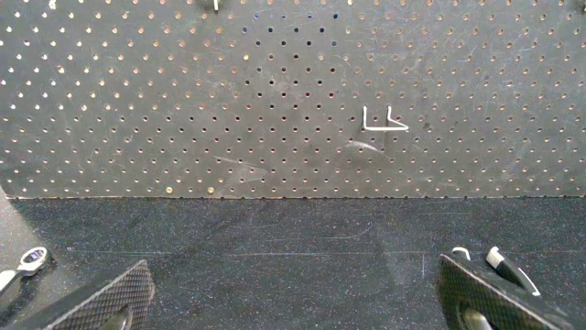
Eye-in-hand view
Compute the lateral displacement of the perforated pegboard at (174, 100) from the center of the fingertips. Close to 0.14 metres to the left.
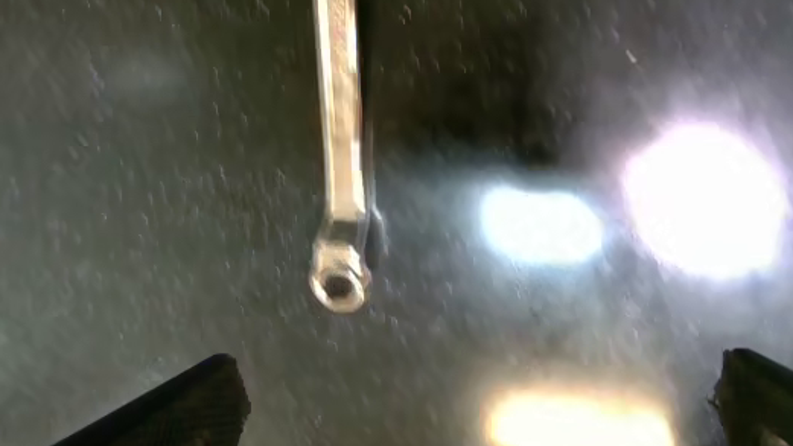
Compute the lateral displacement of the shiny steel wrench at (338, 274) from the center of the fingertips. Close to 0.05 metres to the left.
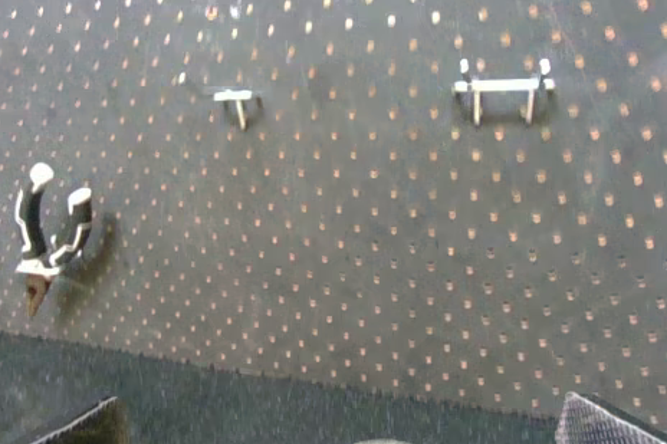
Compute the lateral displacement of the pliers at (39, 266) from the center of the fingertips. Close to 0.26 metres to the left.
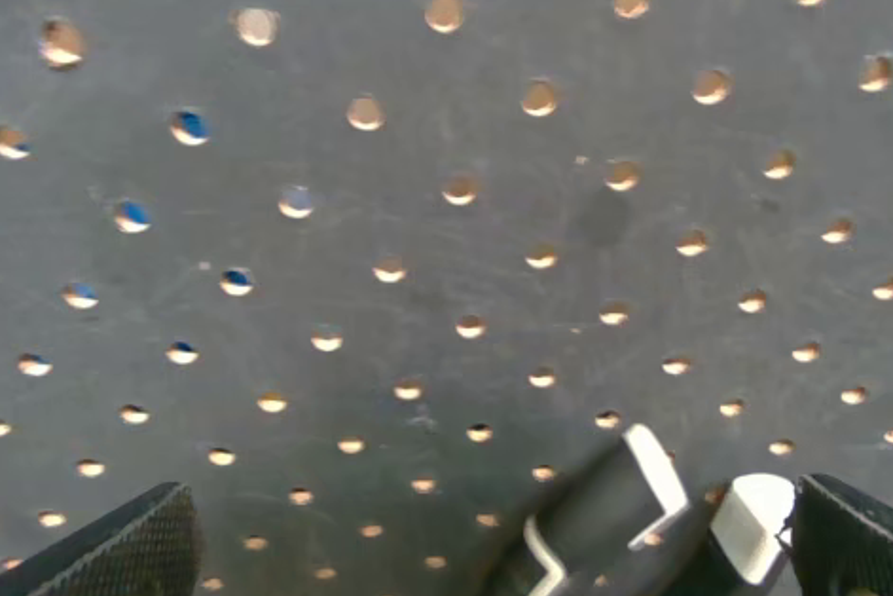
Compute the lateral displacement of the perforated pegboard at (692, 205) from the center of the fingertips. Close to 0.03 metres to the right.
